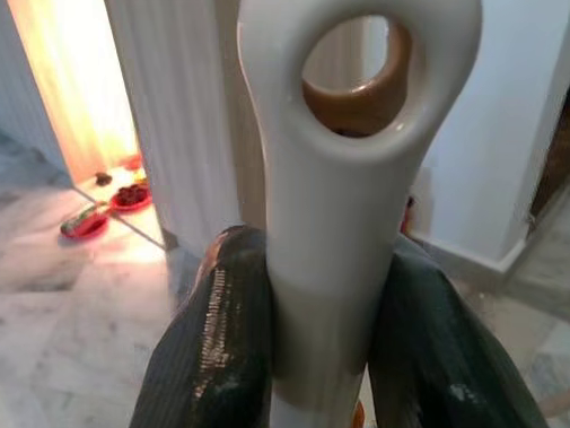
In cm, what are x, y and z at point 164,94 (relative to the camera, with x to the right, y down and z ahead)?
(-26.4, -26.4, 101.6)

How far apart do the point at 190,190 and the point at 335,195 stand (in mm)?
1092

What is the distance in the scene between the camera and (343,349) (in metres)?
0.080

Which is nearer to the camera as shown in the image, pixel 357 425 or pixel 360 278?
pixel 360 278

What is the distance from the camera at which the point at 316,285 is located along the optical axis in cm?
7.0

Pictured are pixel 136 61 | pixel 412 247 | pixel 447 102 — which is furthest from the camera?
pixel 136 61

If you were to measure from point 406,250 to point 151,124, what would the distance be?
3.648 ft

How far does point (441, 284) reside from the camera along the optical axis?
0.244ft

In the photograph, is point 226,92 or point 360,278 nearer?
point 360,278

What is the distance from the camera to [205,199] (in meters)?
1.091

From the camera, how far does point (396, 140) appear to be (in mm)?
60

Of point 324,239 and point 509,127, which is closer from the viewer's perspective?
point 324,239

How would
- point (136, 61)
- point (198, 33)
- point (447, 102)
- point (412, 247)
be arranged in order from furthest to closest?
point (136, 61), point (198, 33), point (412, 247), point (447, 102)

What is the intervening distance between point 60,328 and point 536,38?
124.1 centimetres

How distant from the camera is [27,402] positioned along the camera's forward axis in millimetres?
976

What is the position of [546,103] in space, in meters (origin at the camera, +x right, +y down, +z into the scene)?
(0.514, -0.216, 0.900)

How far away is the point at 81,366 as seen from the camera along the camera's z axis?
1.047 meters

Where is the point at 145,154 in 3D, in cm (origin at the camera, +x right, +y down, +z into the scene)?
(-36.5, -15.7, 121.0)

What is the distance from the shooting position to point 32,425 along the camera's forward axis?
933 millimetres

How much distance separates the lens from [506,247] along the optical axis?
1129 millimetres

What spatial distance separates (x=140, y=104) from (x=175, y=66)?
0.222 metres
